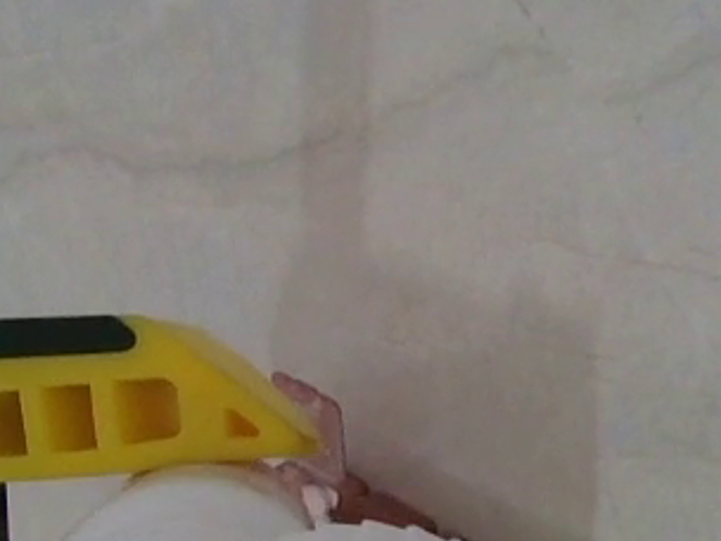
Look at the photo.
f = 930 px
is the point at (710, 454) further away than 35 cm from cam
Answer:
no
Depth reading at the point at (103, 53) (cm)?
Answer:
Looks like 39.7 cm.
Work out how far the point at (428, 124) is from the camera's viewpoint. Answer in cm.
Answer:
It's 31.9 cm away.
